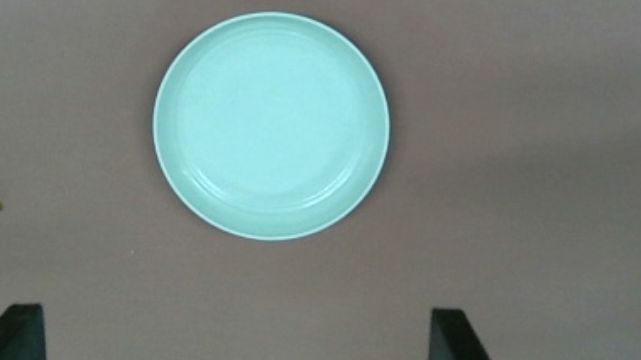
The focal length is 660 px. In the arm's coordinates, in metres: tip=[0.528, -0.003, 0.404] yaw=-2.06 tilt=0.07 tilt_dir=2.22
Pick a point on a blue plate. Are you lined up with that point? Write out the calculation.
Blue plate: pixel (273, 103)
Going straight down, the gripper lands at: (282, 72)
Gap right in the picture ≈ -0.008 m
Gap up in the picture ≈ -0.027 m
Picture right, in the arm's axes = (cos(yaw), sin(yaw)) = (cos(-2.06), sin(-2.06)) = (-0.470, -0.883)
Picture up, in the arm's axes = (-sin(yaw), cos(yaw)) = (0.883, -0.470)
Move = gap right × picture right + gap up × picture up = -0.008 × (-0.470, -0.883) + (-0.027) × (0.883, -0.470) = (-0.020, 0.020) m
Target = tip + move = (0.528, -0.003) + (-0.020, 0.020) = (0.508, 0.017) m
Distance to move = √((-0.020)² + 0.020²) = 0.028 m
Lined up (within 0.02 m)? 0.028 ≥ 0.02, so no
